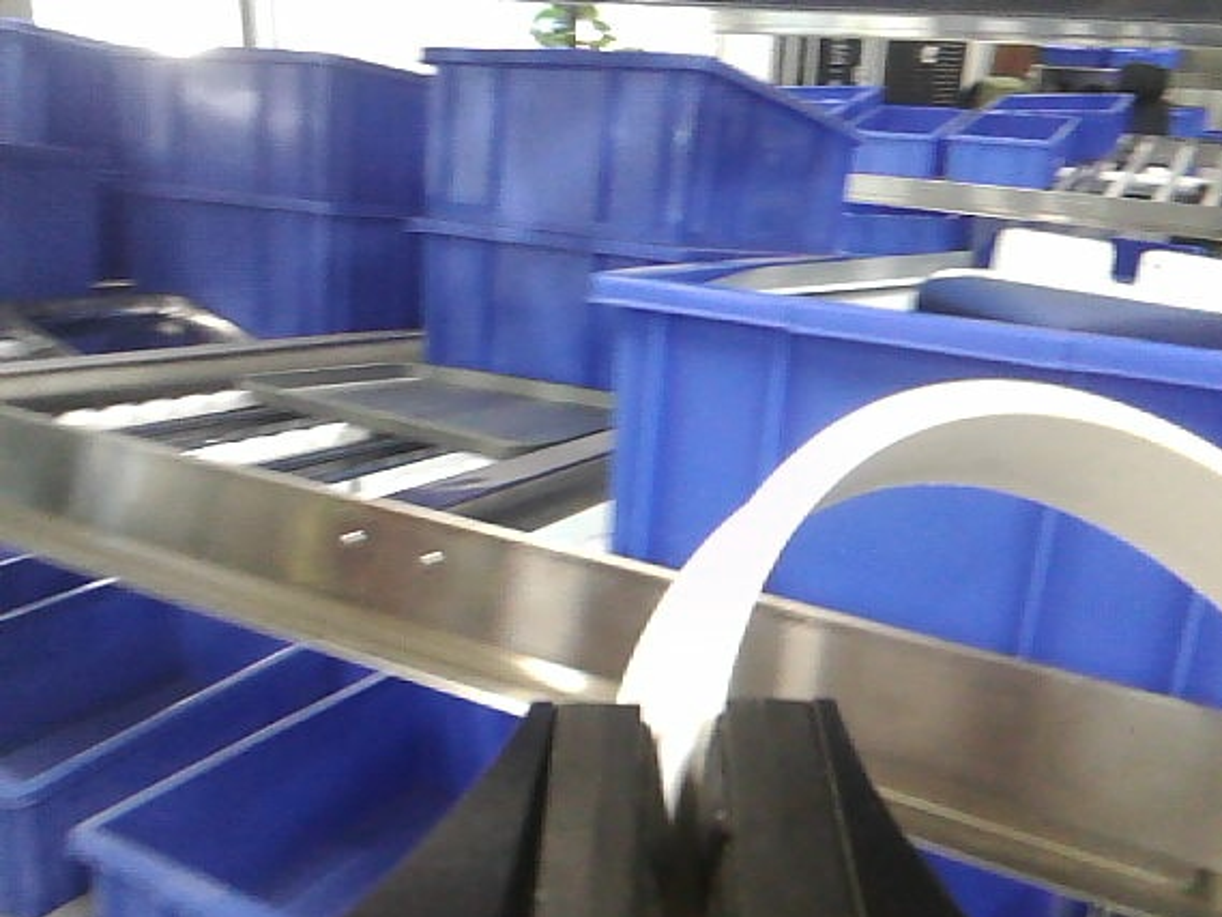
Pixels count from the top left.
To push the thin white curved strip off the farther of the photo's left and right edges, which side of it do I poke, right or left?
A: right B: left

A

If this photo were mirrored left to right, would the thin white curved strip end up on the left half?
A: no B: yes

B

